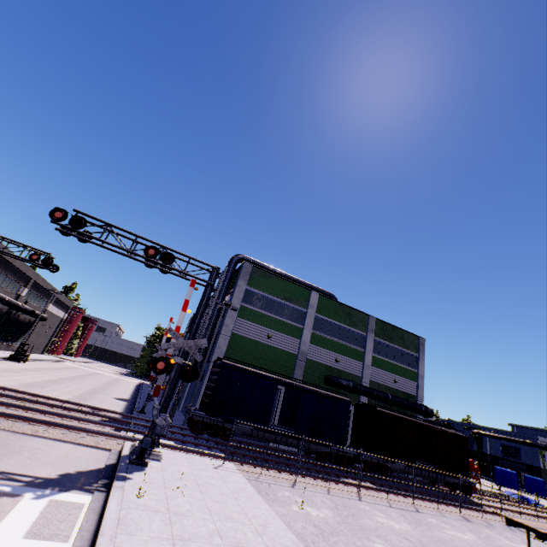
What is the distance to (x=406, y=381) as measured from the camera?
1242 inches

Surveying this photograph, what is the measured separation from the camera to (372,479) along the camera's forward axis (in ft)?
63.3

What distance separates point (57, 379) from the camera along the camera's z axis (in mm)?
28578

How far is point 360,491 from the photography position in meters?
15.7

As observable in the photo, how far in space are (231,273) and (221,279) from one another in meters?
12.7

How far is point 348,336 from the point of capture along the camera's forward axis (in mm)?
30266

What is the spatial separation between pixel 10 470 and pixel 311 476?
45.4 ft

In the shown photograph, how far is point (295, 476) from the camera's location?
49.4ft

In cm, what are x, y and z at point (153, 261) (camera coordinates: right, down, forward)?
(-600, -62, 1366)

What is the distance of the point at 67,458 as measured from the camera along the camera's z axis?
9.76 m

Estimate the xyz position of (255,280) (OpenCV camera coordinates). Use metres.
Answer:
(-1.77, 0.73, 27.56)

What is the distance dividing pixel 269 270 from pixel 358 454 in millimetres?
18094

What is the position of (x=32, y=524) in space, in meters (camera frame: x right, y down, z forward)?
(-5.20, 5.42, 5.91)

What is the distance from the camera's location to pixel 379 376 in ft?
99.3

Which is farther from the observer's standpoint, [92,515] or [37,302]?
[37,302]

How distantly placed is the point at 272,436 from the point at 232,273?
14778mm

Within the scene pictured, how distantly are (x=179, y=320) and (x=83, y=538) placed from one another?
753 cm

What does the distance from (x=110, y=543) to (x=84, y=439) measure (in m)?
8.05

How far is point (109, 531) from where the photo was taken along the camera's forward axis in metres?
5.89

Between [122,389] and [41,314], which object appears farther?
[41,314]

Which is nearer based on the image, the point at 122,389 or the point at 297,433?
the point at 297,433

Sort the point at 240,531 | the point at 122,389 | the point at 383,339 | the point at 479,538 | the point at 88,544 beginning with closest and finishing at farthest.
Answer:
the point at 88,544 < the point at 240,531 < the point at 479,538 < the point at 383,339 < the point at 122,389

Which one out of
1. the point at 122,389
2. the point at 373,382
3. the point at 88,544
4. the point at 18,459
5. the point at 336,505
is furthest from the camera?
the point at 122,389
